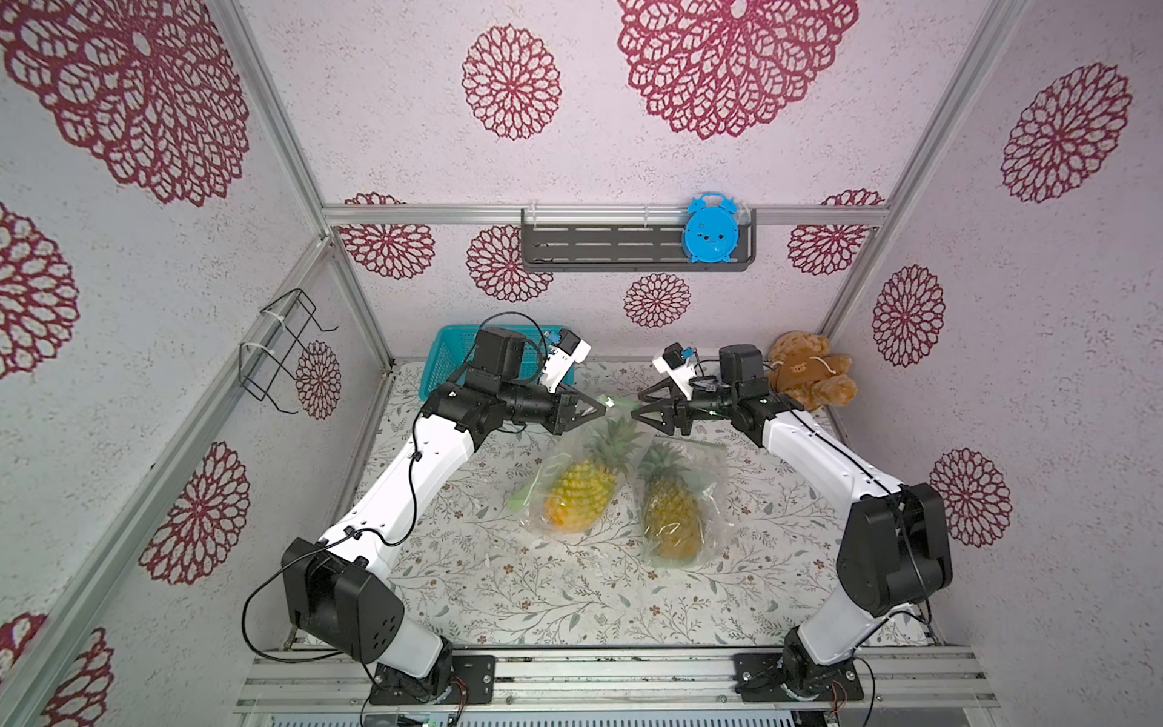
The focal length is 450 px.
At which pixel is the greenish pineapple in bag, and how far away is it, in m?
(673, 501), 0.856 m
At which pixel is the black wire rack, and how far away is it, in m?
(268, 358), 0.764 m
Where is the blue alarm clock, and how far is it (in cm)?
(710, 231), 90.4 cm
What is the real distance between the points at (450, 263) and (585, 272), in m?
0.32
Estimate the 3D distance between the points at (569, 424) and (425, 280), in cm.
64.2
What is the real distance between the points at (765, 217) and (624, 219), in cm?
29.2
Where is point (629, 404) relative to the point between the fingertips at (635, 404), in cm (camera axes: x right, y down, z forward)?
-1.2, -0.1, -2.1
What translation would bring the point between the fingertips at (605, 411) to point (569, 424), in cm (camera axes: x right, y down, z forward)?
-5.6, 1.9, -4.4
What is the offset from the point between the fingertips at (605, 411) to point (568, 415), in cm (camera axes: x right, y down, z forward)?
-5.6, 0.4, -7.5
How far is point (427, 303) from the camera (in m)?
1.14
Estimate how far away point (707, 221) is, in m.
0.90
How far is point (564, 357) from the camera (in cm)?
65.8
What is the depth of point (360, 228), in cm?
98.2
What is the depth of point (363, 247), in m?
1.02
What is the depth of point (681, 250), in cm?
94.6
